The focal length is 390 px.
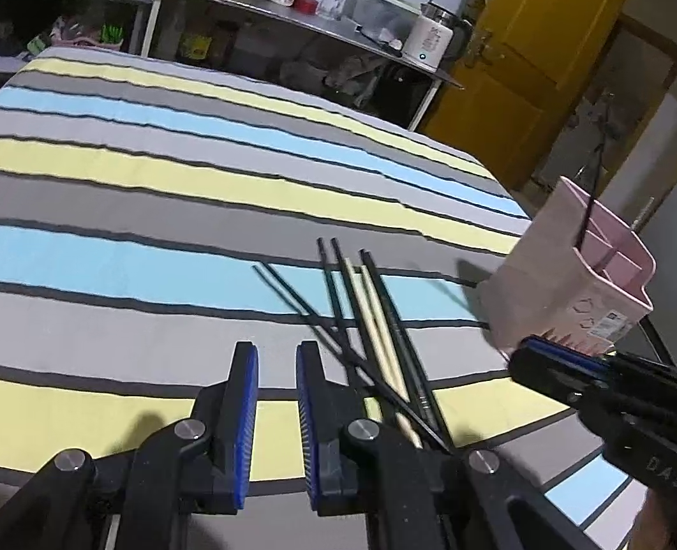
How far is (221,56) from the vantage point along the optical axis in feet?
4.155

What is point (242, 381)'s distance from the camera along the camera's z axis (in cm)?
9.8

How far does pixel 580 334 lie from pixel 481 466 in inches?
12.12

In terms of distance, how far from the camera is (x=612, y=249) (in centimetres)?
30.0

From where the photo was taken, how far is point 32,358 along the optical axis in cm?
14.6

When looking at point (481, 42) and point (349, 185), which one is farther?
point (481, 42)

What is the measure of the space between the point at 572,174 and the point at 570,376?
4.235 m

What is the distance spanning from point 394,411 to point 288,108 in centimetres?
40.2

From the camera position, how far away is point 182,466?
0.068 m

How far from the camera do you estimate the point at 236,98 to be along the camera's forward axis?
0.439m

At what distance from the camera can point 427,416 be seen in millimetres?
237

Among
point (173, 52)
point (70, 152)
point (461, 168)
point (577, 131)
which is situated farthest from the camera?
point (577, 131)

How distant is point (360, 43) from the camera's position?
43.08 inches

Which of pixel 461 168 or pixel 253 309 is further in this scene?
pixel 461 168

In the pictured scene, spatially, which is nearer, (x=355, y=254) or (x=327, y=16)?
(x=355, y=254)

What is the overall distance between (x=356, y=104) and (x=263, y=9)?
0.687 metres

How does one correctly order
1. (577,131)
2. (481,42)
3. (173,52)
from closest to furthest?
(173,52) → (481,42) → (577,131)

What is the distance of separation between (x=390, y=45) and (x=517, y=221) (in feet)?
3.279

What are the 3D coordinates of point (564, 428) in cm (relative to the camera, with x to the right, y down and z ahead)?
(20.6, 13.7, 29.0)

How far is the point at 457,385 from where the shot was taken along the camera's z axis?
270 mm

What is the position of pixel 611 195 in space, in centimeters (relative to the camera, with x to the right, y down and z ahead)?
(219.1, -56.7, 250.9)

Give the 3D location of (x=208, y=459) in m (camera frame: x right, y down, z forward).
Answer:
(-0.026, 0.039, 0.073)

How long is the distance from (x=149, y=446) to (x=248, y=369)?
0.039m
